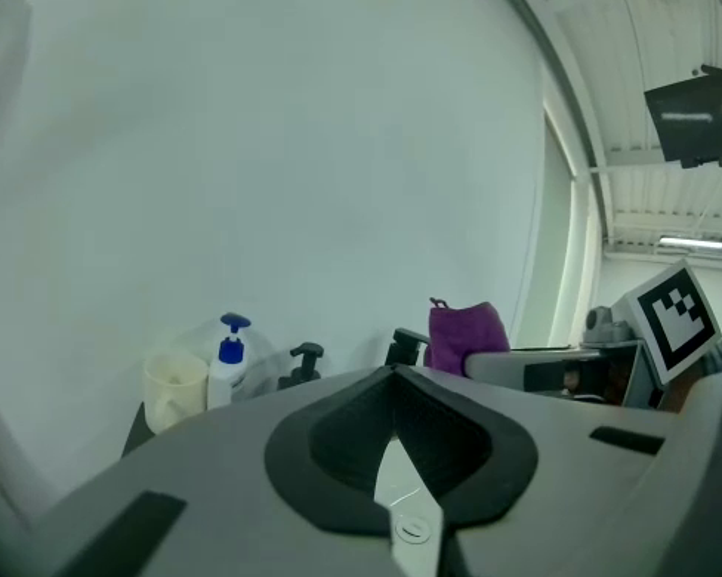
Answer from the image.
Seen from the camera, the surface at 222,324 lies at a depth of 12.7 in.
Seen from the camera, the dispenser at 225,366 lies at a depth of 11.3 in.
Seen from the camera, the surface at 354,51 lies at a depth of 11.6 in.
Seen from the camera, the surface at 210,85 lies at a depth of 8.6 in.
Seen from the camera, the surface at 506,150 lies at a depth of 24.0 in.
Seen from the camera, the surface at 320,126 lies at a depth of 12.5 in.
